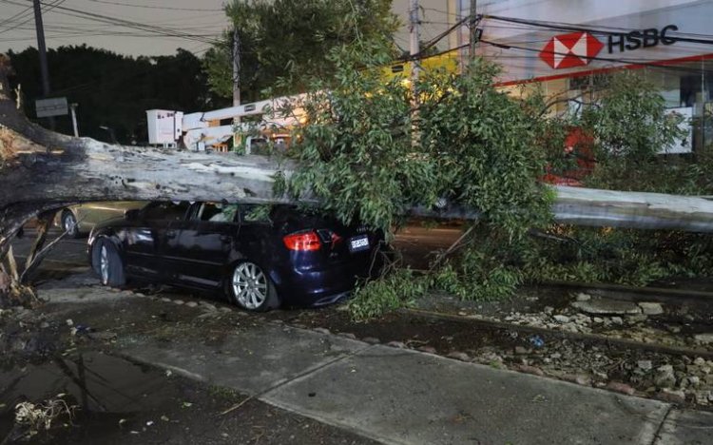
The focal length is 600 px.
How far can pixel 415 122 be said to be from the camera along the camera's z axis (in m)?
6.27

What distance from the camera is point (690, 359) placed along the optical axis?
5137 millimetres

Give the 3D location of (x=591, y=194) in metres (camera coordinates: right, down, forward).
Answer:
(2.65, -0.32, 6.74)

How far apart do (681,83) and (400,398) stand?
45.0 feet

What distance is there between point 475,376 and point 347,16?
4.24 metres

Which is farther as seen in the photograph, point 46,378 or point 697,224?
point 697,224

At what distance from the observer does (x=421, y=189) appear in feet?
20.2

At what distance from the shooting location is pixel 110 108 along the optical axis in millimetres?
43844

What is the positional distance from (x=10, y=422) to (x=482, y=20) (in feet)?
53.4

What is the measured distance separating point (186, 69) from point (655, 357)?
45.7 meters

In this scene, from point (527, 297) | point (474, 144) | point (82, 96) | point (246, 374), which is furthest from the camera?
point (82, 96)

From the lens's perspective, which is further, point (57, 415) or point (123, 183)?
point (123, 183)

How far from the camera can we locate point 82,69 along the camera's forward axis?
4612 centimetres

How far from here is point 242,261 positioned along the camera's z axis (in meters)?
6.91

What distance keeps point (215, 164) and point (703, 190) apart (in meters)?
6.16

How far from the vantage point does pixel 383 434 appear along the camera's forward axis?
145 inches

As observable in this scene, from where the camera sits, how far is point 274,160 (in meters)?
6.45

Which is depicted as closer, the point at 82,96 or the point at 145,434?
the point at 145,434

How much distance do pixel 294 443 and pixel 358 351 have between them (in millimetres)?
1647

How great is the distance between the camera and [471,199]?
6.21 meters

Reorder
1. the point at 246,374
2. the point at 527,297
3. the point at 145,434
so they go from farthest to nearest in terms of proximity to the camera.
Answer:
the point at 527,297
the point at 246,374
the point at 145,434

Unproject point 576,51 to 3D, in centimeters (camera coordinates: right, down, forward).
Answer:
(577, -447, 1568)

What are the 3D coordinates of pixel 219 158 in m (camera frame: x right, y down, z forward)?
(-1.51, -0.71, 6.59)
